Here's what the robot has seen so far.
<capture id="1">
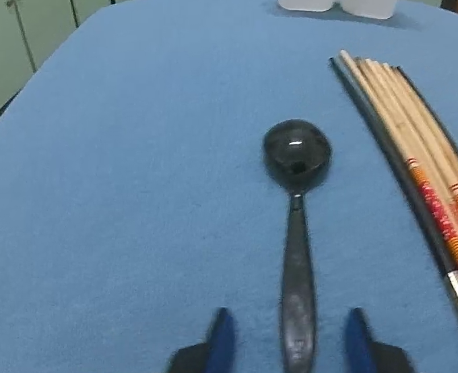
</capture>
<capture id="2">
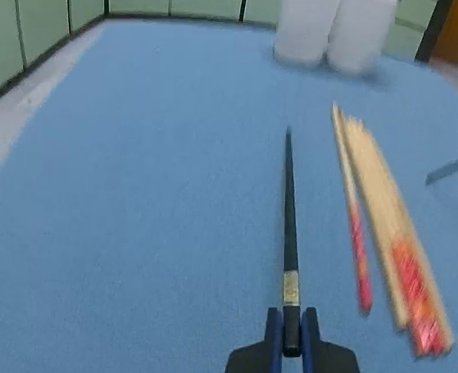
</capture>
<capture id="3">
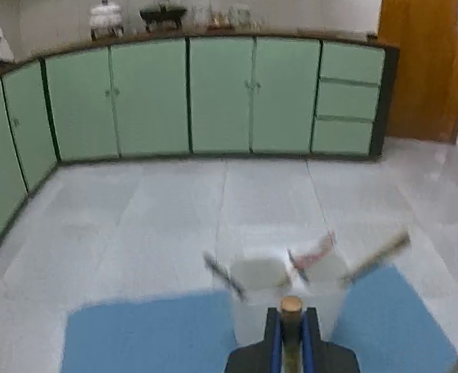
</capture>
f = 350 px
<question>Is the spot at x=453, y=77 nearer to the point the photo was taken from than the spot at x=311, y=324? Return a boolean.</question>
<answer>false</answer>
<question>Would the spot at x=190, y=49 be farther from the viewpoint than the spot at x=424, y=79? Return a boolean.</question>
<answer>false</answer>
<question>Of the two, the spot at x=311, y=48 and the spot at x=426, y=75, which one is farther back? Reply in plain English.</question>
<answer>The spot at x=426, y=75 is further.</answer>
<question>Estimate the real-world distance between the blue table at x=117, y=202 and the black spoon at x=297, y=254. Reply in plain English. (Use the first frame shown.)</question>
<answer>Somewhere around 96mm.</answer>
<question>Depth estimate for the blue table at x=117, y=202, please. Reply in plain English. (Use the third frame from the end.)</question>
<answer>Looks like 175mm.</answer>
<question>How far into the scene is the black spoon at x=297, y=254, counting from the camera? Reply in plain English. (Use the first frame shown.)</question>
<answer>Somewhere near 137mm.</answer>
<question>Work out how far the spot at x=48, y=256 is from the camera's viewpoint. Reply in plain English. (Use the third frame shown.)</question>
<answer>Depth: 1432mm.</answer>
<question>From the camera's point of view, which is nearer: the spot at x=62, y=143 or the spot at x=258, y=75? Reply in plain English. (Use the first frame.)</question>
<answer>Looks like the spot at x=62, y=143.</answer>
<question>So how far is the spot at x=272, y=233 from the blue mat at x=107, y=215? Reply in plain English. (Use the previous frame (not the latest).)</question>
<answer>About 113mm apart.</answer>
